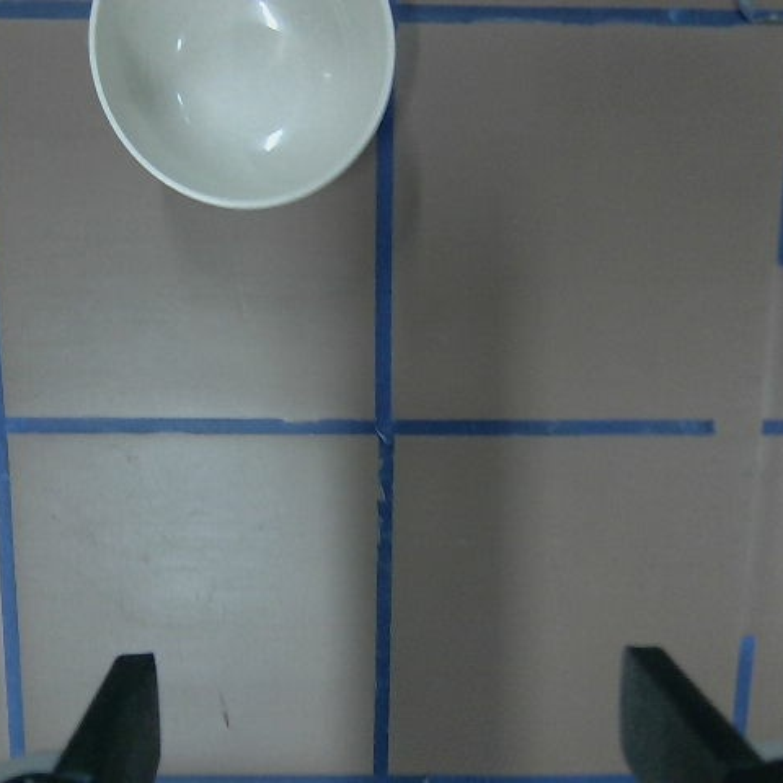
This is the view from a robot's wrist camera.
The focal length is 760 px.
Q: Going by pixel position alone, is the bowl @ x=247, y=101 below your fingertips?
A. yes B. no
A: B.
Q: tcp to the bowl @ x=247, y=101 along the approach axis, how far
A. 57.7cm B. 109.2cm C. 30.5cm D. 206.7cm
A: C.
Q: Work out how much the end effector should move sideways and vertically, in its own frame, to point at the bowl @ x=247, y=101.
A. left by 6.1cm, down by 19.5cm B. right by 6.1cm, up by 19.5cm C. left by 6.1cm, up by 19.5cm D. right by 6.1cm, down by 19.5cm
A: C.
